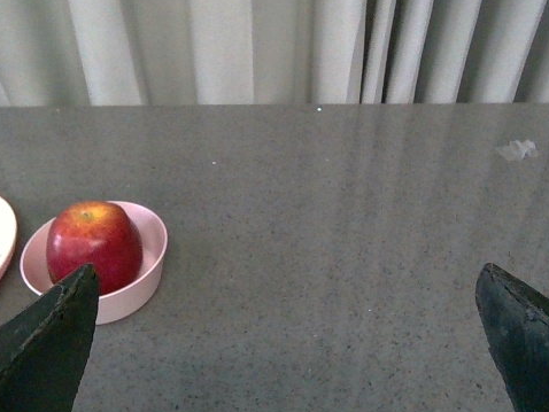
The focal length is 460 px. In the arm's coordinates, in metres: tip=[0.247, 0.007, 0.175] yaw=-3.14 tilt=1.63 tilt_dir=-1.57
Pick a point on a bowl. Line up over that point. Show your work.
Bowl: pixel (128, 300)
Spot straight below the gripper: below the image
Error right in the image ≈ -0.113 m
Error up in the image ≈ 0.202 m
Image right, in the arm's axes = (cos(yaw), sin(yaw)) = (cos(-3.14), sin(-3.14)) = (-1.000, -0.002)
Image up, in the arm's axes = (-sin(yaw), cos(yaw)) = (0.002, -1.000)
Move = error right * image right + error up * image up = -0.113 * (-1.000, -0.002) + 0.202 * (0.002, -1.000) = (0.113, -0.202) m
Target = tip + move = (0.247, 0.007) + (0.113, -0.202) = (0.360, -0.195) m
Distance to move = sqrt(0.113^2 + (-0.202)^2) = 0.231 m
Lined up before the move (within 0.02 m)? 0.231 >= 0.02, so no
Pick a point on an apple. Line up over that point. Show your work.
Apple: pixel (92, 232)
Spot straight below the gripper: below the image
Error right in the image ≈ -0.138 m
Error up in the image ≈ 0.219 m
Image right, in the arm's axes = (cos(yaw), sin(yaw)) = (cos(-3.14), sin(-3.14)) = (-1.000, -0.002)
Image up, in the arm's axes = (-sin(yaw), cos(yaw)) = (0.002, -1.000)
Move = error right * image right + error up * image up = -0.138 * (-1.000, -0.002) + 0.219 * (0.002, -1.000) = (0.138, -0.219) m
Target = tip + move = (0.247, 0.007) + (0.138, -0.219) = (0.385, -0.212) m
Distance to move = sqrt(0.138^2 + (-0.219)^2) = 0.259 m
Lined up before the move (within 0.02 m)? 0.259 >= 0.02, so no
